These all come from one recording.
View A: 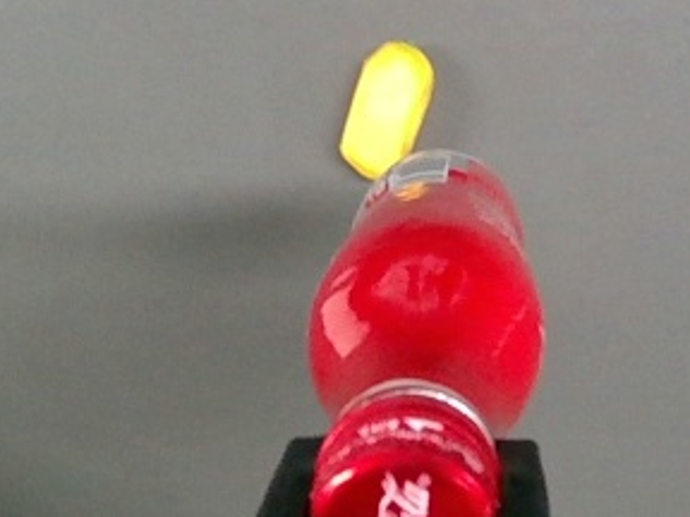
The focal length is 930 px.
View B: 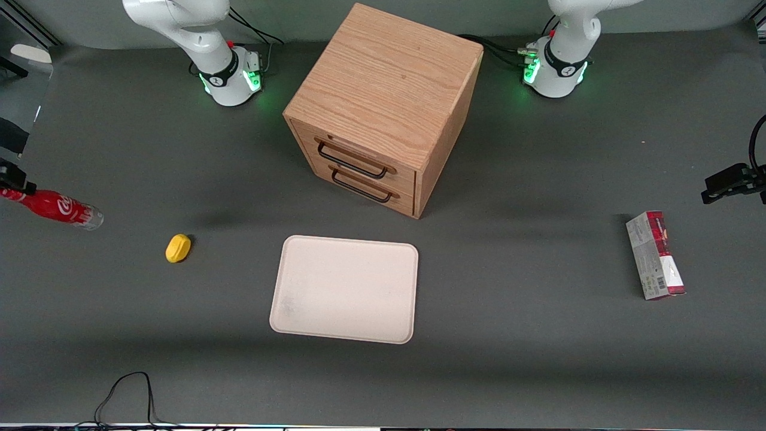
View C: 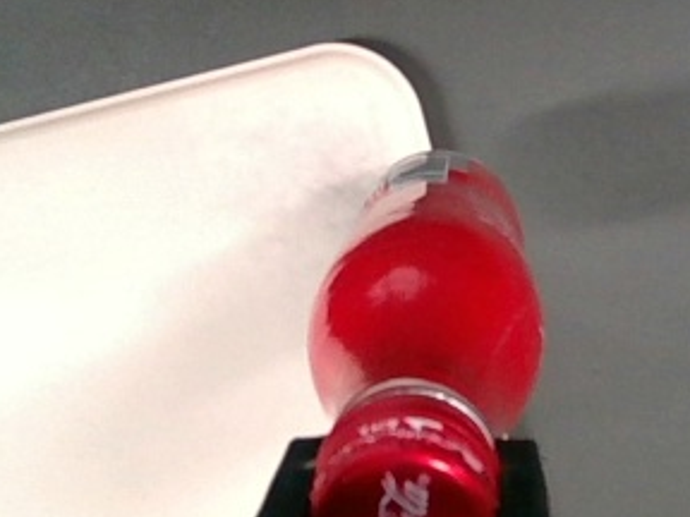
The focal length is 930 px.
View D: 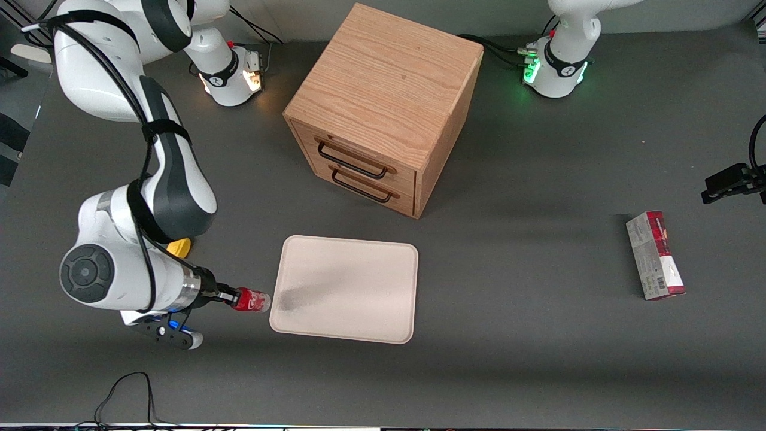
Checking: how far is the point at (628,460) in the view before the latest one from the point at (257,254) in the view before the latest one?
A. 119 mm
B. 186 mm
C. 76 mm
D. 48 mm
B
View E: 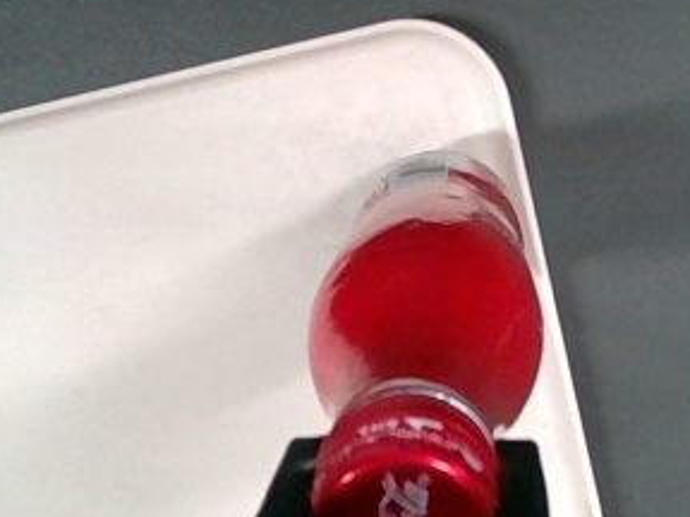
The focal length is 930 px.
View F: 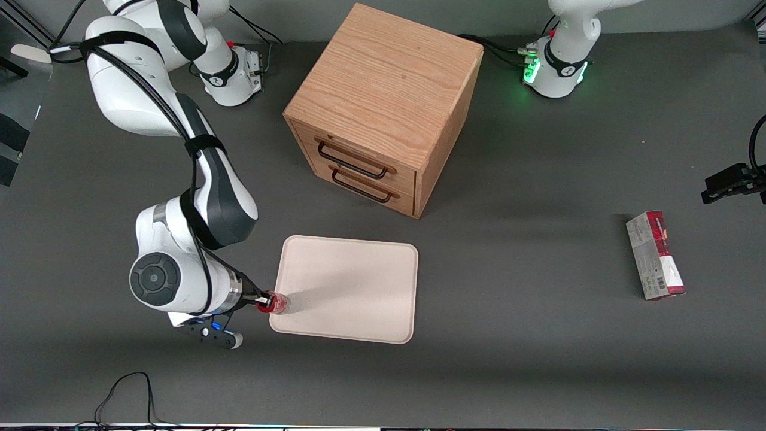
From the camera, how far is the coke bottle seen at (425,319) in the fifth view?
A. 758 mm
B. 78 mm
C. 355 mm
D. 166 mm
D
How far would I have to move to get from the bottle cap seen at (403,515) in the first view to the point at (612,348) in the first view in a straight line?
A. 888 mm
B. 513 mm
B
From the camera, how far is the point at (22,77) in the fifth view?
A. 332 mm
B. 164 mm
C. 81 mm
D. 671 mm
A
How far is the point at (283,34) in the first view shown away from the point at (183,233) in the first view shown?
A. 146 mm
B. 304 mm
A
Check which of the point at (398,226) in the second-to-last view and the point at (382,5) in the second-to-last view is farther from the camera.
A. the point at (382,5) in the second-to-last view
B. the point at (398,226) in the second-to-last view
A
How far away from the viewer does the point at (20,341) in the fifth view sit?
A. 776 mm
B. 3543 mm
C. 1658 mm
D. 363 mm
D
